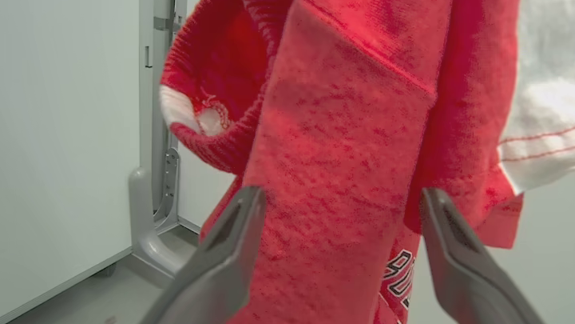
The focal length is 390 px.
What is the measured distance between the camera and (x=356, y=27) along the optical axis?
0.104 m

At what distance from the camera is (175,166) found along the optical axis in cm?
86.6

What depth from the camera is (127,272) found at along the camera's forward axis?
858 millimetres

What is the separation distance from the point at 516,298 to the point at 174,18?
2.430 ft

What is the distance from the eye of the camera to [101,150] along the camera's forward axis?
661mm

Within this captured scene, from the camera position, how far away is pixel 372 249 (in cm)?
11.9

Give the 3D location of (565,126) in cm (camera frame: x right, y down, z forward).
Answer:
(9.2, -1.2, 12.0)

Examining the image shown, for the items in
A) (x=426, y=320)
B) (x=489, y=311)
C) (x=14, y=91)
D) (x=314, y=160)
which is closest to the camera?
(x=489, y=311)

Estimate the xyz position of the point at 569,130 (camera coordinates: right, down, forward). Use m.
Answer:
(0.093, -0.011, 0.120)

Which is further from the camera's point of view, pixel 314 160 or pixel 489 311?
pixel 314 160

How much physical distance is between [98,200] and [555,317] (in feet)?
2.475

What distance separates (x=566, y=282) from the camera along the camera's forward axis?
524 mm

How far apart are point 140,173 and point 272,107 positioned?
0.670 meters

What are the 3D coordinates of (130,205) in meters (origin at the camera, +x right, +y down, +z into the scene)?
(-0.289, 0.081, 0.757)

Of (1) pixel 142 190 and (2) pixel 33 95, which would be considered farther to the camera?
(1) pixel 142 190

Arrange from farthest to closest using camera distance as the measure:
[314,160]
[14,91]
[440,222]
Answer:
[14,91] > [314,160] > [440,222]

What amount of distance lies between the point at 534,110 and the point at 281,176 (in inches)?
3.42

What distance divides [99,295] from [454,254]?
0.853 meters

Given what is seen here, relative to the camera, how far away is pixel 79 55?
22.51 inches

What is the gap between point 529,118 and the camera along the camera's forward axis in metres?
0.123

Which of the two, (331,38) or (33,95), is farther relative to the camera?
(33,95)

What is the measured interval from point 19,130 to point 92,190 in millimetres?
161

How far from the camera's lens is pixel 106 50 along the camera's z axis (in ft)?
1.967
